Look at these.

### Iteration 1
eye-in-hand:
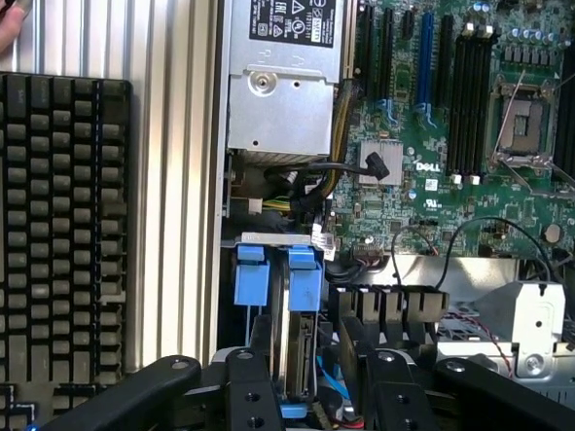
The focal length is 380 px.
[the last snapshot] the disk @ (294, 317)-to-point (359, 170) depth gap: 5.5 centimeters
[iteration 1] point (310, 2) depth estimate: 22.7 centimeters

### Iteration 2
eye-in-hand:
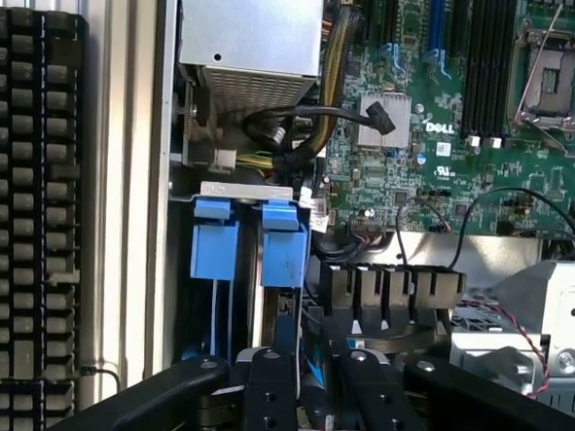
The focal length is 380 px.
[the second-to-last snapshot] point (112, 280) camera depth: 35.2 centimeters
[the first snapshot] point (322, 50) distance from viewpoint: 23.0 centimeters
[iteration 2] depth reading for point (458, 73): 34.0 centimeters
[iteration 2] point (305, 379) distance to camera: 24.6 centimeters
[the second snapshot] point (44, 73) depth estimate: 28.4 centimeters
